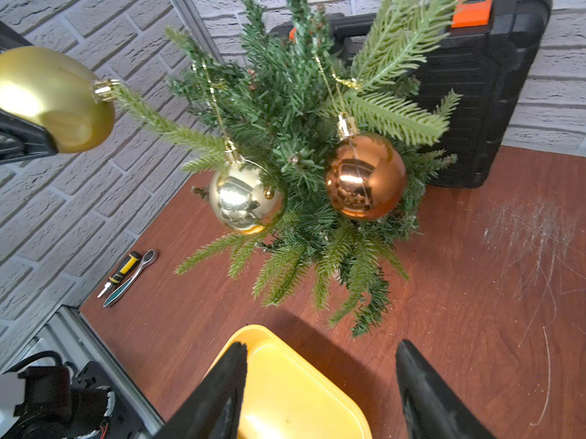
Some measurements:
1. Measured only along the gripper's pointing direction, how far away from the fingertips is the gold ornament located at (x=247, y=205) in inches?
3.8 inches
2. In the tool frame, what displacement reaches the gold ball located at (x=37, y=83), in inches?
Left: 6.3 inches; up: 3.5 inches; forward: 3.5 inches
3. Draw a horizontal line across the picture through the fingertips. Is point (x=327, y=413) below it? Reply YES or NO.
YES
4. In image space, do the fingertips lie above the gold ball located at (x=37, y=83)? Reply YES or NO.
NO
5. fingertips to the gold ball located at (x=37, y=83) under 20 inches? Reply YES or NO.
YES
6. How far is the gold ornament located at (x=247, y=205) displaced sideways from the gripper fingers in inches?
Left: 2.1 inches
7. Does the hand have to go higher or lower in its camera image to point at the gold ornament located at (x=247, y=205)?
Up
